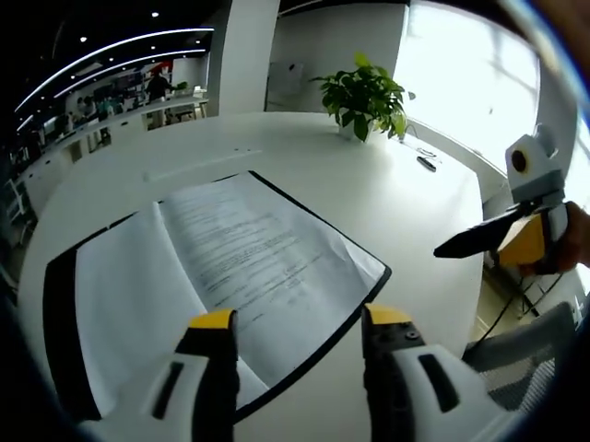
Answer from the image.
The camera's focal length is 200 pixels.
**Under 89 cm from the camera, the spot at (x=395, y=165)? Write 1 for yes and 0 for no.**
1

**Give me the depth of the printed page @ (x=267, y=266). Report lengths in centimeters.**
About 19.9 cm

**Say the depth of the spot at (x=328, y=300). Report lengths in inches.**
About 7.0 in

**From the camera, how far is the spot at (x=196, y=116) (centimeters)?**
About 293.7 cm

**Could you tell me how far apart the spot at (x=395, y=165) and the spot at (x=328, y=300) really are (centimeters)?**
About 55.2 cm

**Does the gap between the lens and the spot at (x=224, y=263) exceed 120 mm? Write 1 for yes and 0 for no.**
1

